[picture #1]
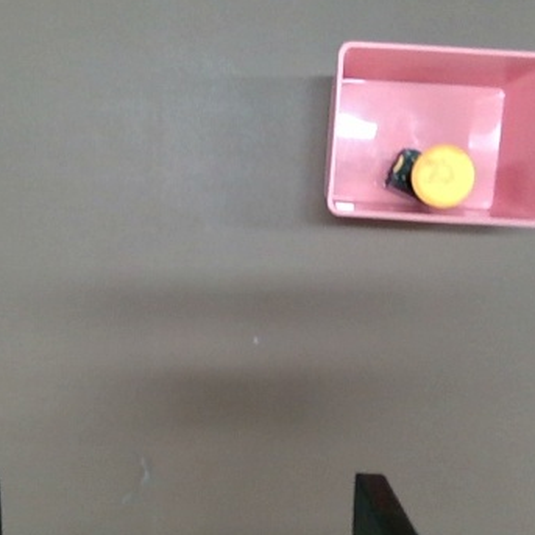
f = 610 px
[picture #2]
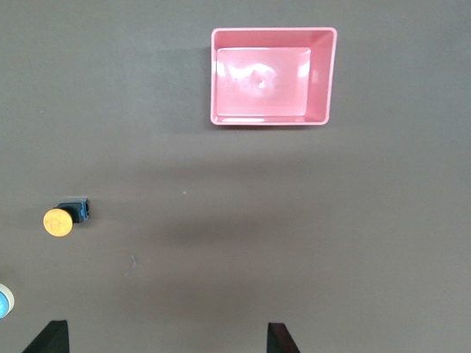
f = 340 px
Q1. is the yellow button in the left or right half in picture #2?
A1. left

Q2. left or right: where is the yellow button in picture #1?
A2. right

